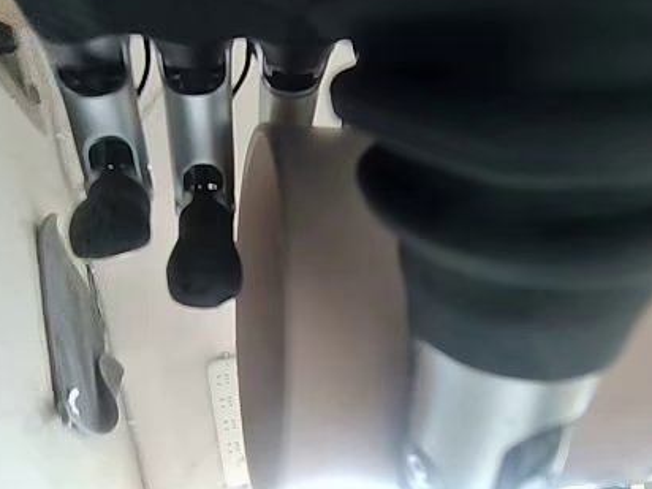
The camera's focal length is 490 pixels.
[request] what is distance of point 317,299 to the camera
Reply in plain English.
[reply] The depth is 3.6 inches.
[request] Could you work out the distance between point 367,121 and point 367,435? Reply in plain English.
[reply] My estimate is 2.4 inches.
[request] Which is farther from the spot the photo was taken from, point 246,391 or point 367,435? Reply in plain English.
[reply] Looks like point 246,391.
